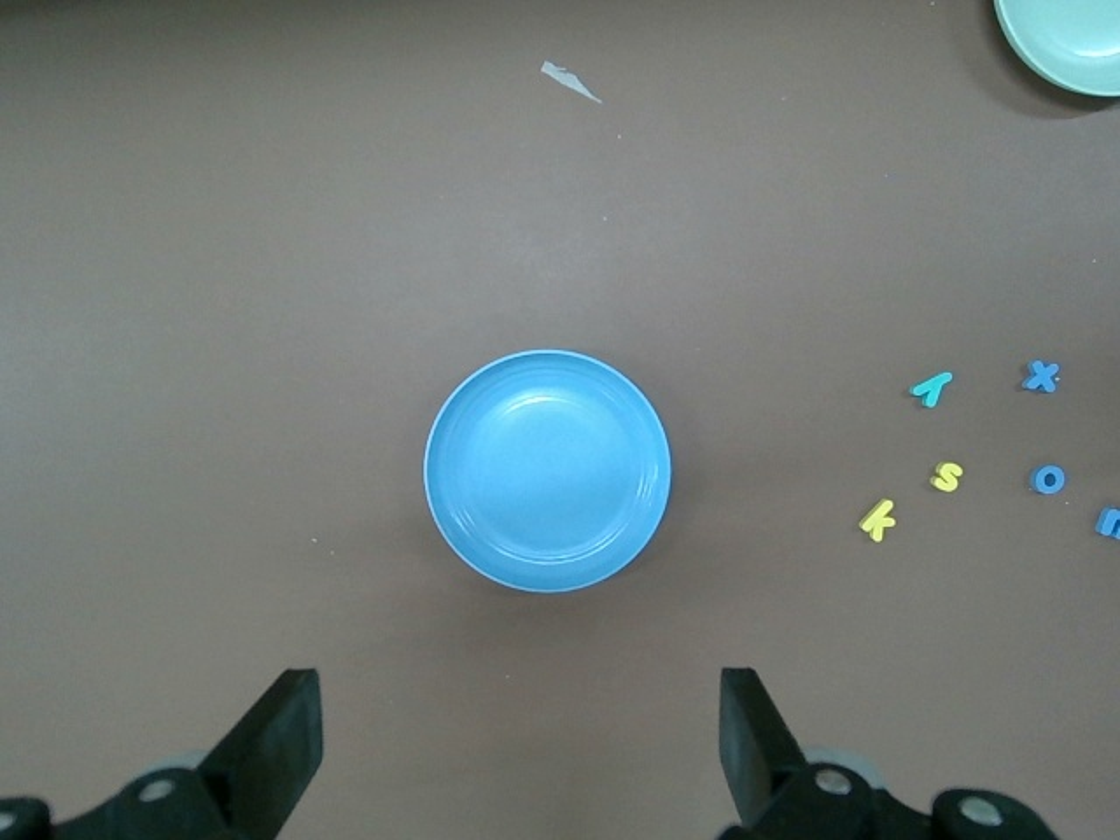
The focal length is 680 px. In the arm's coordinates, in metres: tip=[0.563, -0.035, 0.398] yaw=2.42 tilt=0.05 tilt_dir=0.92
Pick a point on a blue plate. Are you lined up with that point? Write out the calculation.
Blue plate: pixel (546, 459)
Where the gripper would land: (551, 439)
Offset right in the picture ≈ -0.005 m
Offset up in the picture ≈ -0.016 m
Picture right, in the arm's axes = (cos(yaw), sin(yaw)) = (cos(2.42), sin(2.42)) = (-0.751, 0.661)
Picture up, in the arm's axes = (-sin(yaw), cos(yaw)) = (-0.661, -0.751)
Move = offset right × picture right + offset up × picture up = -0.005 × (-0.751, 0.661) + (-0.016) × (-0.661, -0.751) = (0.014, 0.009) m
New position = tip + move = (0.563, -0.035) + (0.014, 0.009) = (0.577, -0.026) m
Length of the move = √(0.014² + 0.009²) = 0.017 m
Lined up (within 0.02 m)? 0.017 < 0.02, so yes
